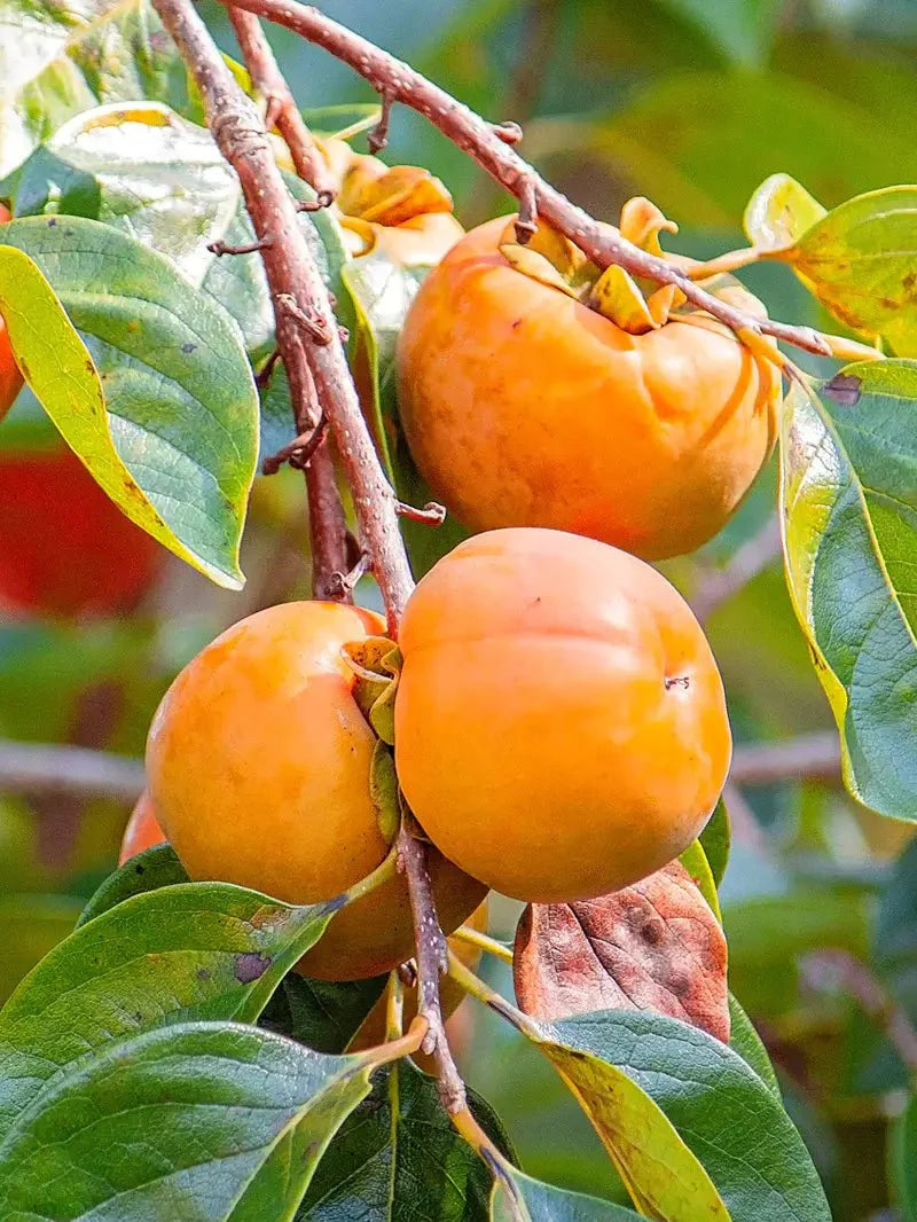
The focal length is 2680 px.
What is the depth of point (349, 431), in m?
0.511
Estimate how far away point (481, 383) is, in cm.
52.8
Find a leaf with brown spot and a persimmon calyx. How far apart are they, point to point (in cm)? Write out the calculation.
Leaf with brown spot: pixel (626, 955), depth ≈ 52.1 cm
Persimmon calyx: pixel (610, 281), depth ≈ 53.5 cm
Gap across the image ≈ 13.3 cm
Depth gap = 53.5 − 52.1 = 1.4 cm
Straight-line distance = √(gap across the image² + depth gap²) = √(13.3² + 1.4²) = 13.4 cm
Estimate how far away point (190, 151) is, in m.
0.562
